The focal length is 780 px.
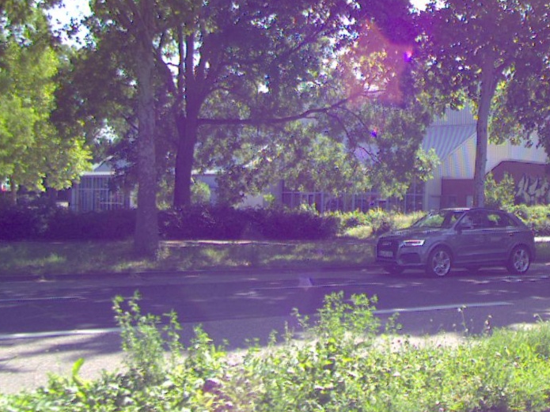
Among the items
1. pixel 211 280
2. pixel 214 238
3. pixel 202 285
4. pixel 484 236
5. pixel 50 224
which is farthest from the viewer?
pixel 50 224

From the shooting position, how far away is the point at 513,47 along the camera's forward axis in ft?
80.1

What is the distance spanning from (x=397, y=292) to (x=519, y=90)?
21675mm

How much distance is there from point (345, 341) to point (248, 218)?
2347cm

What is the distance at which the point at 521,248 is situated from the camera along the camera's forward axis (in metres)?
18.8

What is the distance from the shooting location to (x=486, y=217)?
18164mm

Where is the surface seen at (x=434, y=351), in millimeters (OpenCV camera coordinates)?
(1425, 1247, 6852)

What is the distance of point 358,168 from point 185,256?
1601 centimetres

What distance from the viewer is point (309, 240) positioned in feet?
82.2

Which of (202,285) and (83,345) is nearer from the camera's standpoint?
(83,345)

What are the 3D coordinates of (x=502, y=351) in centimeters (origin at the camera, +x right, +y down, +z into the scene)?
(204, 124, 680)

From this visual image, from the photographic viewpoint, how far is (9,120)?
3721cm

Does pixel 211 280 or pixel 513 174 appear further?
pixel 513 174

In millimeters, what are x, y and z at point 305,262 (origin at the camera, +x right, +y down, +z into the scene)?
(795, 1349, 19429)

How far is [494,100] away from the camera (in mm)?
33185

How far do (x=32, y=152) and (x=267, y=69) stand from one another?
20536 millimetres

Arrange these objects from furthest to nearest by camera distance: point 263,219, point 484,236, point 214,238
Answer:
point 263,219 > point 214,238 > point 484,236

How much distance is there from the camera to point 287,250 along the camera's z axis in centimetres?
2191

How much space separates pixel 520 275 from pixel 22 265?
10.4 meters

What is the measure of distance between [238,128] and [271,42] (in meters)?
8.96

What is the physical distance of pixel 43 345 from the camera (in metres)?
8.10

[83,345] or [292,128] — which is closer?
[83,345]

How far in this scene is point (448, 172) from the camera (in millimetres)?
47414
